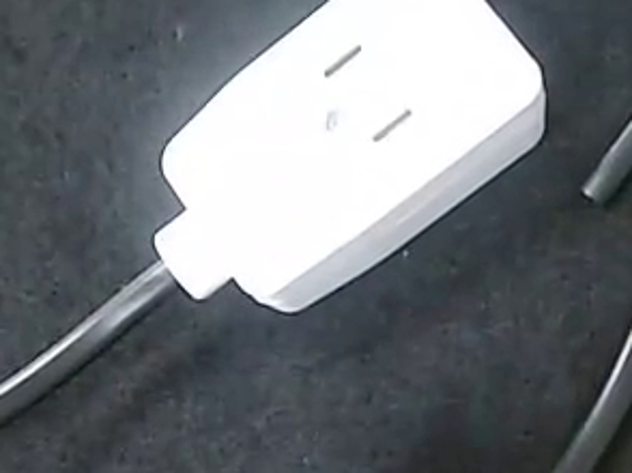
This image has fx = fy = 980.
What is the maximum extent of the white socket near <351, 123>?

Approximately 5.7 cm

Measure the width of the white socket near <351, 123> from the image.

Approximately 3.2 cm

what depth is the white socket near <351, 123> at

Approximately 13.2 cm

